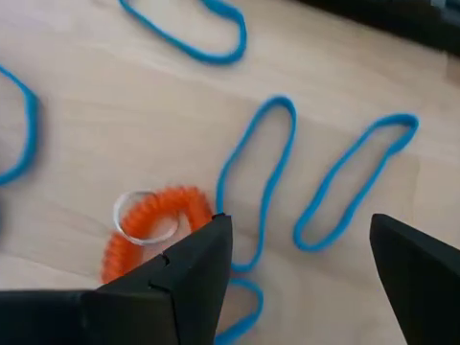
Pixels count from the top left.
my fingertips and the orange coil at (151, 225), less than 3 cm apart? no
